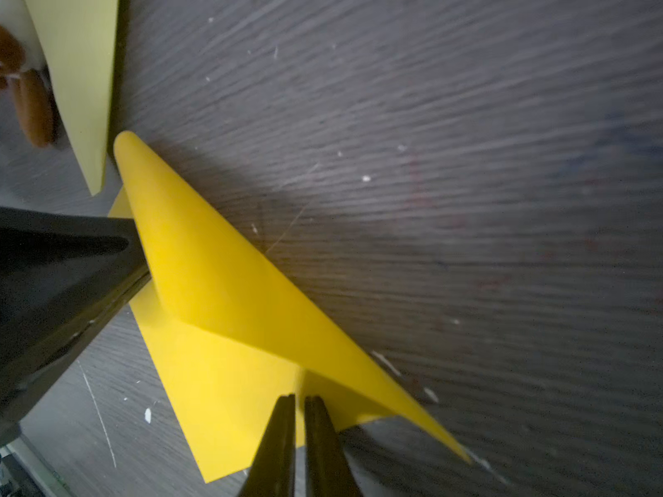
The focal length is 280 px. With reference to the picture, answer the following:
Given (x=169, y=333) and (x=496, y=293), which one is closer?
(x=496, y=293)

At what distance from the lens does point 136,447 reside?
164 mm

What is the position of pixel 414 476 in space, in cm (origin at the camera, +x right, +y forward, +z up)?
(2.4, 8.4, -6.3)

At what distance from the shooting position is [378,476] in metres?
0.090

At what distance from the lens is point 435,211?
2.92 inches

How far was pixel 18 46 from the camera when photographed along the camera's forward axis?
0.470 ft

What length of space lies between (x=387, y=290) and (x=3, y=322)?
0.392 feet

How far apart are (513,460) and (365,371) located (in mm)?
39

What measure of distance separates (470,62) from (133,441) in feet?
0.792

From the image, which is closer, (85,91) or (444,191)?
(444,191)

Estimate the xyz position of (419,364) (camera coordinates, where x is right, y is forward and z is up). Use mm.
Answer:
(24, 80, -30)

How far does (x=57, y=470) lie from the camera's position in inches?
9.80

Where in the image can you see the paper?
(223, 301)

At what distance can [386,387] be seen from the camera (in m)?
0.082

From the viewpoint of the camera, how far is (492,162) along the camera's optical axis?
68mm

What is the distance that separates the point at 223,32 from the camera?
0.321 ft

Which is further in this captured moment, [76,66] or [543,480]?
[76,66]

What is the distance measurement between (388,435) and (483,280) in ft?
0.172
